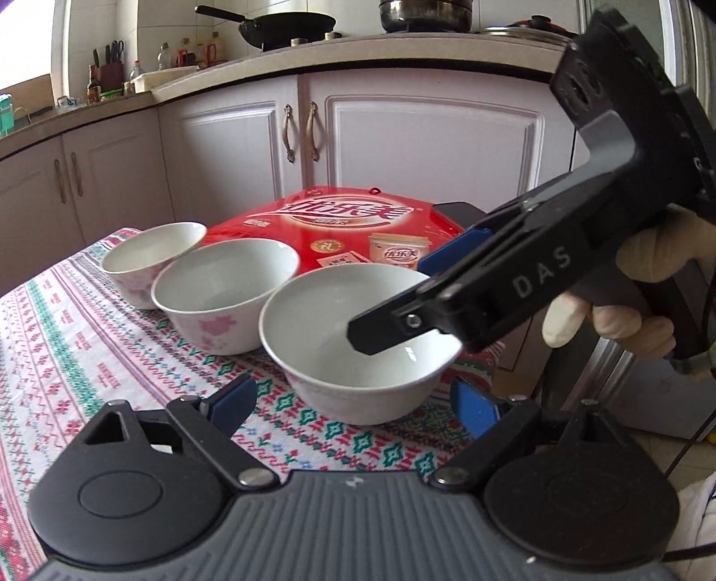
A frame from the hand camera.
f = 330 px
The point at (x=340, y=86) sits 617 millimeters from the camera.
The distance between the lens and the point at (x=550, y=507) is 44 millimeters.
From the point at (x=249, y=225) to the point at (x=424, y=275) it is 338 millimeters.
